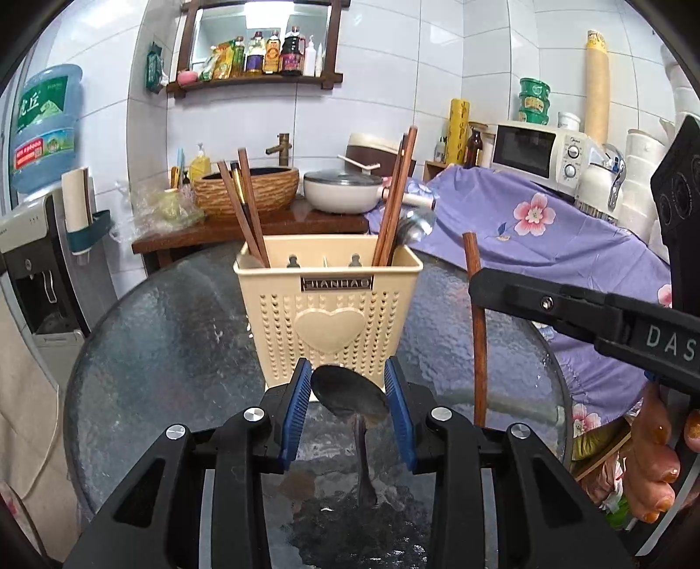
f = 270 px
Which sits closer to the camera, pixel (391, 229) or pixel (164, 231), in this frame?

pixel (391, 229)

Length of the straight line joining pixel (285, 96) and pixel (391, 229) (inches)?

43.7

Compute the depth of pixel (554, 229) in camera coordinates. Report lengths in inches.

25.2

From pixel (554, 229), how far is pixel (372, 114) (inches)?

37.4

